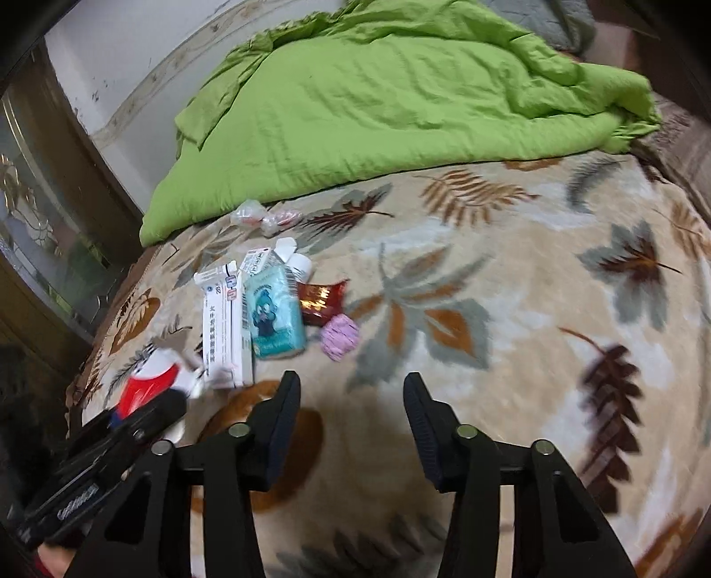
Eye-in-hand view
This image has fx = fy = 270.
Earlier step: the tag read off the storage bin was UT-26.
<question>Measure the spot at pixel (289,522) to the crumpled purple wad at (339,336), straight line. Report lengths in inches.</question>
<answer>5.7 inches</answer>
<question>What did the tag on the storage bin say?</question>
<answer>It said UT-26.</answer>
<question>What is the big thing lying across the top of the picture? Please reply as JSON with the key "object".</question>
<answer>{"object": "green quilt"}</answer>
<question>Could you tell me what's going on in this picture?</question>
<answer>A black gripper is held over a leaf-patterned cloth with a small cluster of packets, wrappers and a crumpled ball on it, and a bright bedcover is bunched up behind them.</answer>
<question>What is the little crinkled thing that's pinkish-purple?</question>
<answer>It is a small crumpled wad.</answer>
